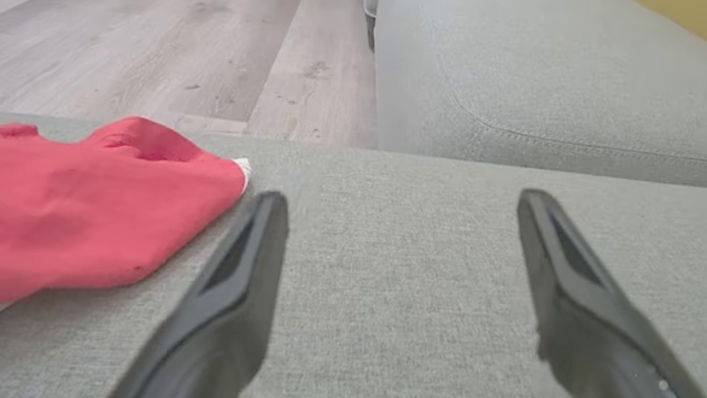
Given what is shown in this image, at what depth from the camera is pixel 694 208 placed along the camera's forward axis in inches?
14.79

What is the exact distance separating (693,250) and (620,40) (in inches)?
21.86

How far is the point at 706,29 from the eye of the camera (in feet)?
3.530

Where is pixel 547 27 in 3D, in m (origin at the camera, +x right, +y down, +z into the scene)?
(0.270, -0.240, 0.791)

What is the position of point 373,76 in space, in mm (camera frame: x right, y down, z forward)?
(56, -327, 1559)

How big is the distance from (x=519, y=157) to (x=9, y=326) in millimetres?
449

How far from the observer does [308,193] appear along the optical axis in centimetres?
32.7

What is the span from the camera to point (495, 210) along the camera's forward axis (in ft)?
1.099

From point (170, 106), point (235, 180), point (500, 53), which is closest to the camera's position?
point (235, 180)

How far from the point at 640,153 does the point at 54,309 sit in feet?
1.717

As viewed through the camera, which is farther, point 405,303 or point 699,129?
point 699,129

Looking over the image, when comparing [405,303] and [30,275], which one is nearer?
[30,275]

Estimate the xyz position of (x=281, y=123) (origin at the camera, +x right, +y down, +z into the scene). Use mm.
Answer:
(-148, -159, 1246)

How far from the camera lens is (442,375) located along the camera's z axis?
0.220 meters

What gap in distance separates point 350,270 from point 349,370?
0.190 ft

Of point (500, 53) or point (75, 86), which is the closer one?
point (500, 53)

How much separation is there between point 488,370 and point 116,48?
1480 mm

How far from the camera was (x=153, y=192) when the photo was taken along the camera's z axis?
26.5 cm

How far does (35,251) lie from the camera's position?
224 mm

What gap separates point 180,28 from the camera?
1686mm

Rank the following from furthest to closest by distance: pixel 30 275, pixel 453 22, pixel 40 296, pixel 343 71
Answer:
1. pixel 343 71
2. pixel 453 22
3. pixel 40 296
4. pixel 30 275

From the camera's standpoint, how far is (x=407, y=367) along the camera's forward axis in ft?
0.727

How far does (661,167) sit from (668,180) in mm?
17
